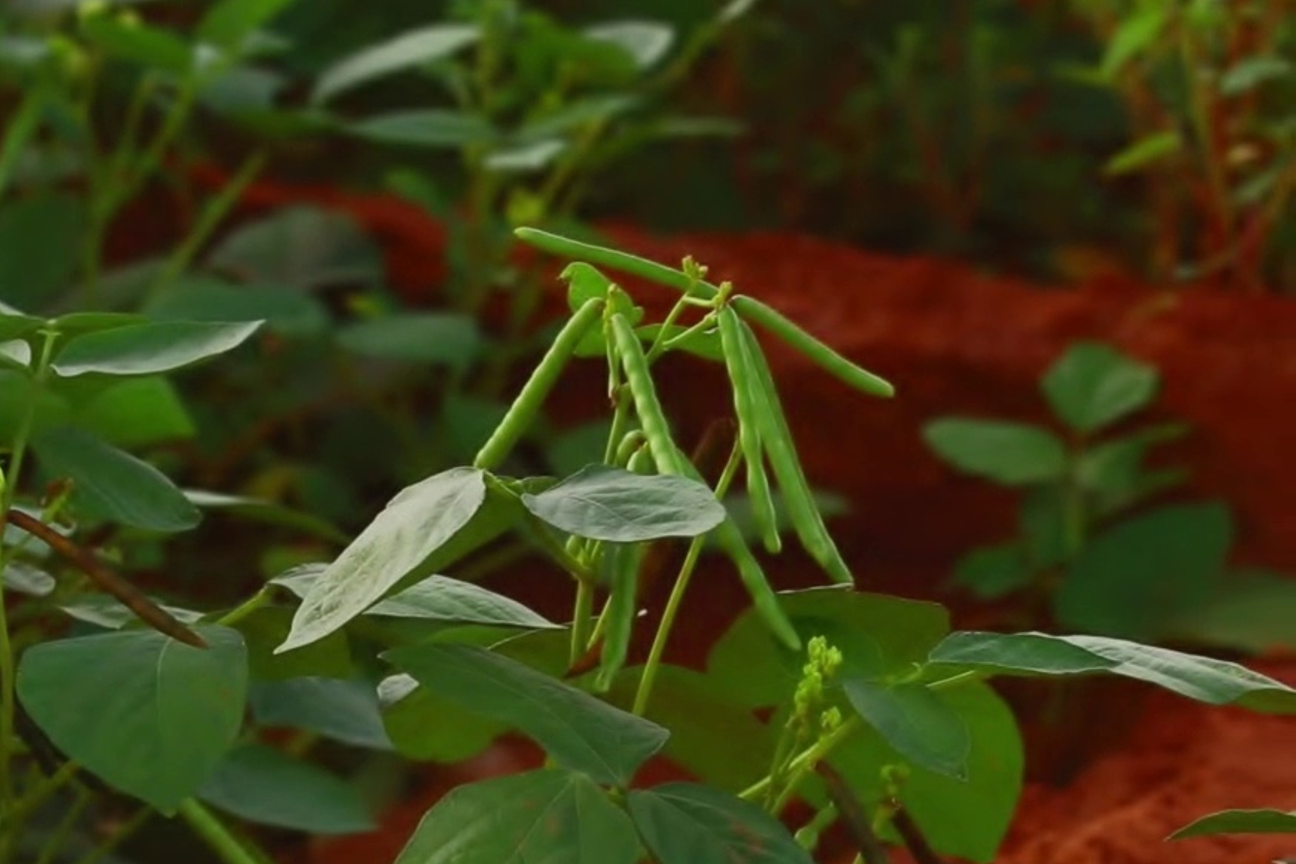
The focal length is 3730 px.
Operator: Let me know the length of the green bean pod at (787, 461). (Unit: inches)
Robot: 3.0 in
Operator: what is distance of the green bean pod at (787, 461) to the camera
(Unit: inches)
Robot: 39.4 in
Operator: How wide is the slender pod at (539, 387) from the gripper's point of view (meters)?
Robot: 0.007 m
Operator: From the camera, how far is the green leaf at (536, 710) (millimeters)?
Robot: 973 mm
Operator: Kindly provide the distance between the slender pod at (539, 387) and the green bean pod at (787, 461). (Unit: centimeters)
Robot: 7.1 cm
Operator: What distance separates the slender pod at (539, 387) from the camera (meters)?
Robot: 1.018 m
